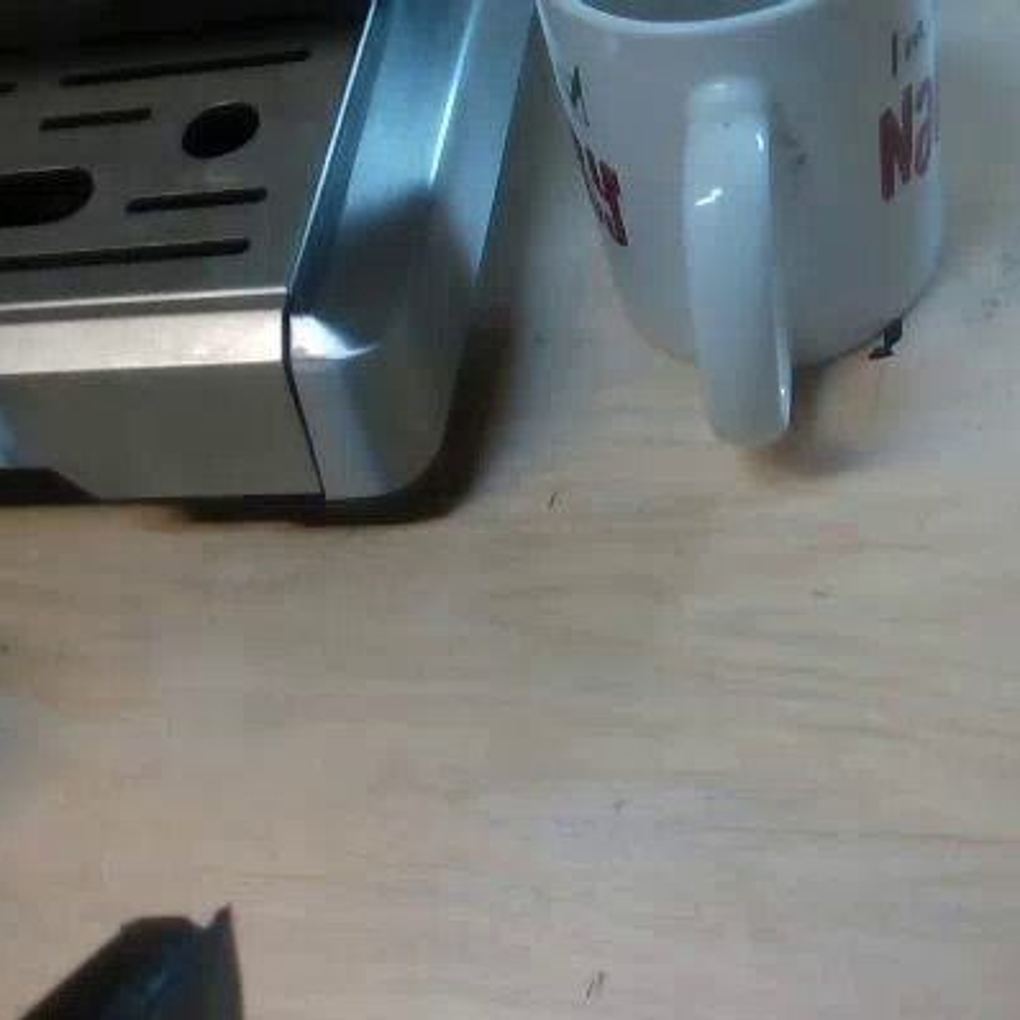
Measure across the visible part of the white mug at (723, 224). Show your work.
Actual size ≈ 8.0 cm
Edge pixels: (598, 224), (944, 224)
Apparent size = 944 - 598 = 346 px
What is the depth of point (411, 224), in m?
0.345
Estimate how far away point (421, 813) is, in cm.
32.4
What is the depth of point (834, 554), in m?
0.338
